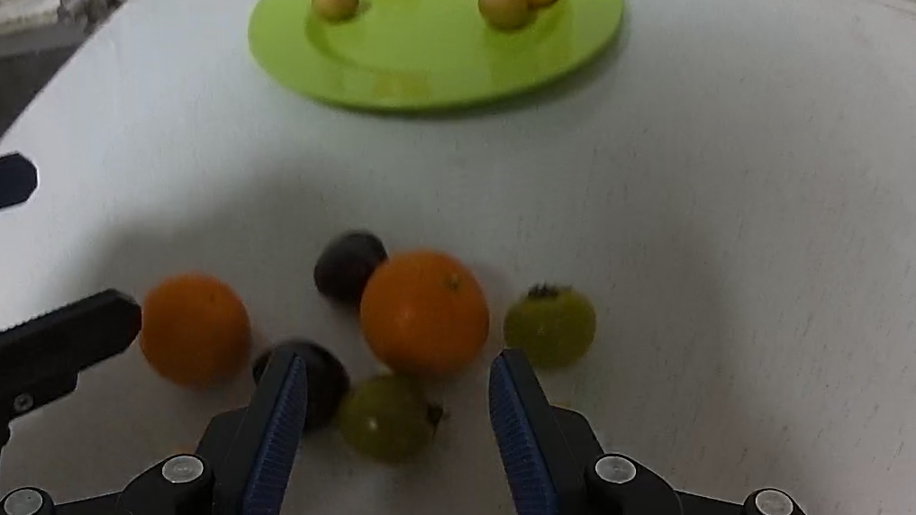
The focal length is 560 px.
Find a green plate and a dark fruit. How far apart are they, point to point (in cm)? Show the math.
Green plate: at (416, 49), depth ≈ 28.9 cm
Dark fruit: at (346, 264), depth ≈ 18.5 cm
Gap in the image plane ≈ 10.9 cm
Depth gap = 28.9 - 18.5 = 10.4 cm
Distance = sqrt(gap in the image plane^2 + depth gap^2) = sqrt(10.9^2 + 10.4^2) = 15.1 cm
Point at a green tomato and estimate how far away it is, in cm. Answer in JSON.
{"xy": [551, 325], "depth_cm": 15.8}
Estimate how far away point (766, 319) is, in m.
0.166
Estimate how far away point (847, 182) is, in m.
0.195
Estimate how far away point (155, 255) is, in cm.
23.0
